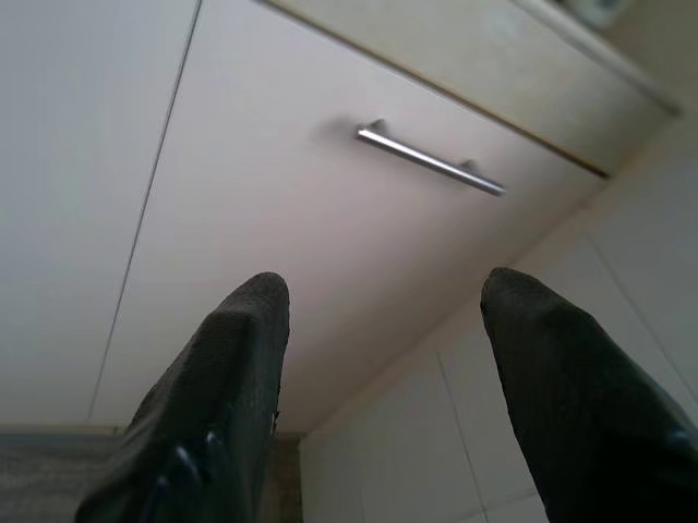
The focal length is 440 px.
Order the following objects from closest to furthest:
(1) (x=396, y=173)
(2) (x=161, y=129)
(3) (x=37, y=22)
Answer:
1. (3) (x=37, y=22)
2. (2) (x=161, y=129)
3. (1) (x=396, y=173)

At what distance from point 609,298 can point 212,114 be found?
38.8 cm

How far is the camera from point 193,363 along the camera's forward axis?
6.2 cm

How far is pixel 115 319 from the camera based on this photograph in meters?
0.520

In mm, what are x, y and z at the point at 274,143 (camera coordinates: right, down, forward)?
(-60, -90, 353)

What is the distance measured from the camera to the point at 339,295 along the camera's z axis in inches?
20.52

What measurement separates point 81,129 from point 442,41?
0.270 m

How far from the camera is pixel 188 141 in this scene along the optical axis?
0.345 metres

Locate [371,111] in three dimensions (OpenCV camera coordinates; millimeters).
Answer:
(17, -111, 339)

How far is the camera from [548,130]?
1.209 feet

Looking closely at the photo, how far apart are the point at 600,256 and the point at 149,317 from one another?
0.497 meters

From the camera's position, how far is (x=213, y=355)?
0.063m

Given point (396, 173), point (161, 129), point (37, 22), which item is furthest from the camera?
point (396, 173)

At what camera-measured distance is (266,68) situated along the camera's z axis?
30.7cm

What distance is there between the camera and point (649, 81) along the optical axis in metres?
0.357

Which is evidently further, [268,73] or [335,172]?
[335,172]

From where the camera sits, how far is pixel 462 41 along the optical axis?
30.4 cm

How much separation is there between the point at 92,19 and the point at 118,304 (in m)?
0.322

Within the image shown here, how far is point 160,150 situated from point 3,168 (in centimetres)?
12.3

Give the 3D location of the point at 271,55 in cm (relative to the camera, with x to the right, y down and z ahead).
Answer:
(-5.3, -13.7, 30.0)

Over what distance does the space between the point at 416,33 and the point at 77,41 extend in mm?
218

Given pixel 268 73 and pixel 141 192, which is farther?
pixel 141 192
